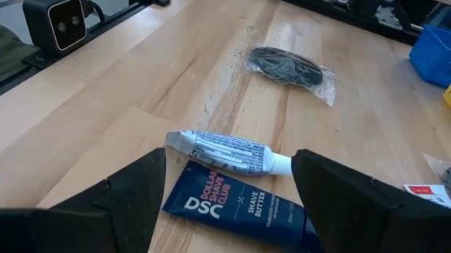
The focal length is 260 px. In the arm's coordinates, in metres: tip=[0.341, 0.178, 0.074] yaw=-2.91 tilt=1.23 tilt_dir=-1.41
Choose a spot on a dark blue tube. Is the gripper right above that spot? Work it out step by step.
Dark blue tube: at (212, 199)
Going straight down, the gripper lands at: (197, 233)
Error right in the picture: about 0.006 m
Error up in the picture: about 0.016 m
Picture right, in the arm's axes = (cos(yaw), sin(yaw)) = (cos(-2.91), sin(-2.91)) = (-0.973, -0.230)
Picture up, in the arm's axes = (-sin(yaw), cos(yaw)) = (0.230, -0.973)
Move = error right * picture right + error up * picture up = 0.006 * (-0.973, -0.230) + 0.016 * (0.230, -0.973) = (-0.002, -0.017) m
Target = tip + move = (0.341, 0.178) + (-0.002, -0.017) = (0.339, 0.161) m
Distance to move = sqrt((-0.002)^2 + (-0.017)^2) = 0.017 m
Lined up (within 0.02 m)? 0.017 < 0.02, so yes
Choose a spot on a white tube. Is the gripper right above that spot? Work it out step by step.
White tube: at (234, 153)
Going straight down, the gripper lands at: (197, 233)
Error right in the picture: about 0.022 m
Error up in the picture: about 0.048 m
Picture right, in the arm's axes = (cos(yaw), sin(yaw)) = (cos(-2.91), sin(-2.91)) = (-0.973, -0.230)
Picture up, in the arm's axes = (-sin(yaw), cos(yaw)) = (0.230, -0.973)
Move = error right * picture right + error up * picture up = 0.022 * (-0.973, -0.230) + 0.048 * (0.230, -0.973) = (-0.010, -0.052) m
Target = tip + move = (0.341, 0.178) + (-0.010, -0.052) = (0.331, 0.126) m
Distance to move = sqrt((-0.010)^2 + (-0.052)^2) = 0.053 m
Lined up (within 0.02 m)? 0.053 >= 0.02, so no
